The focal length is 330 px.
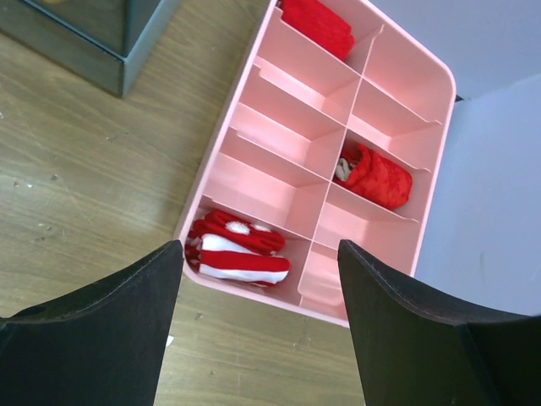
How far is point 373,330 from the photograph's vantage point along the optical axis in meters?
0.101

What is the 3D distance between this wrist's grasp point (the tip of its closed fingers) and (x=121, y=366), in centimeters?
7.3

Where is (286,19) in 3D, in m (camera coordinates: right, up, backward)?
(0.013, 0.180, -0.322)

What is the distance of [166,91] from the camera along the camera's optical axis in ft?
1.053

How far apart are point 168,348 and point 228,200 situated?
152 millimetres

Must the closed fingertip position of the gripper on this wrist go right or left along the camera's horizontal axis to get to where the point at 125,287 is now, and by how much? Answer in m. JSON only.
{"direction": "left", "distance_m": 0.036}

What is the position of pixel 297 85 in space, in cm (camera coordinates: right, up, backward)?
(2.8, 13.7, -37.9)

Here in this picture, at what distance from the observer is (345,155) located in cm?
34.7

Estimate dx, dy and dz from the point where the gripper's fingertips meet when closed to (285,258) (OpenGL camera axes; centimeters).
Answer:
(1.7, -2.8, -14.9)

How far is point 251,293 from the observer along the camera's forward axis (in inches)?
10.30

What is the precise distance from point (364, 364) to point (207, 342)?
251 millimetres

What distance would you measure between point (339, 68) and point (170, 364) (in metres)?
0.337

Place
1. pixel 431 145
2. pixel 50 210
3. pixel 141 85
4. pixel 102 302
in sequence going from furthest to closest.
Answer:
pixel 431 145 → pixel 141 85 → pixel 50 210 → pixel 102 302

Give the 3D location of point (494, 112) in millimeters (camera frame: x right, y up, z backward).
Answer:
(319, 132, -473)

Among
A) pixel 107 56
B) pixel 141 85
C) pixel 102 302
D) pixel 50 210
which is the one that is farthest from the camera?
pixel 141 85

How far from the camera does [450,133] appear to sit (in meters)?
0.525

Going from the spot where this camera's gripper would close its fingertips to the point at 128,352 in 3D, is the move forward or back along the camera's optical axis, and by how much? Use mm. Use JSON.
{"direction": "back", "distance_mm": 55}

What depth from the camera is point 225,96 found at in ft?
1.139

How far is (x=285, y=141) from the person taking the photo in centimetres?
37.1

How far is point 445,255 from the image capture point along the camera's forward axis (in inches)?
17.73

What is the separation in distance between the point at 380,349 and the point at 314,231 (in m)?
0.215

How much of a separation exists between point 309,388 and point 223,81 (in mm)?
353

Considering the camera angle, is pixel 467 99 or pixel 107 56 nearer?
pixel 107 56

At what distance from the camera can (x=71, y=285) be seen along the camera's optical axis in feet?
0.919

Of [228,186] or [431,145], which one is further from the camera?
[431,145]

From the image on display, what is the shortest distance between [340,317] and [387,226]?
0.129 metres

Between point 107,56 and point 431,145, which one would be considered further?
point 431,145
